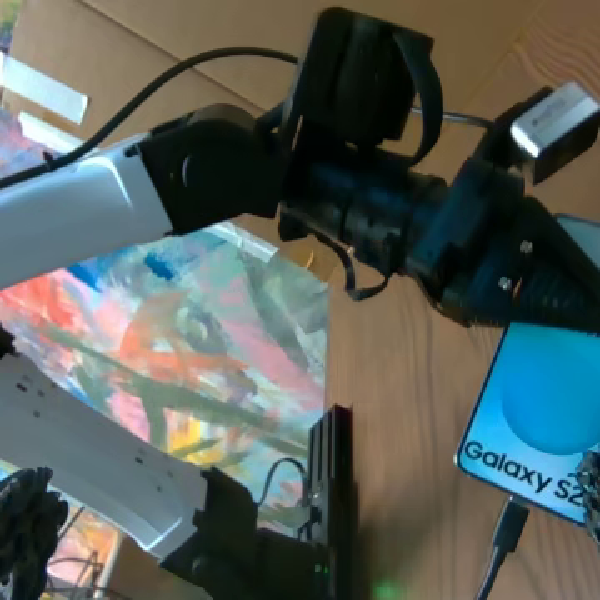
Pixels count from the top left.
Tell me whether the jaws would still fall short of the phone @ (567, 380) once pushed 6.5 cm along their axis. yep
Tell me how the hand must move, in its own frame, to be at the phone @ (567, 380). It's 12.9 cm to the right, 7.5 cm down and 15.1 cm forward in the gripper's frame.
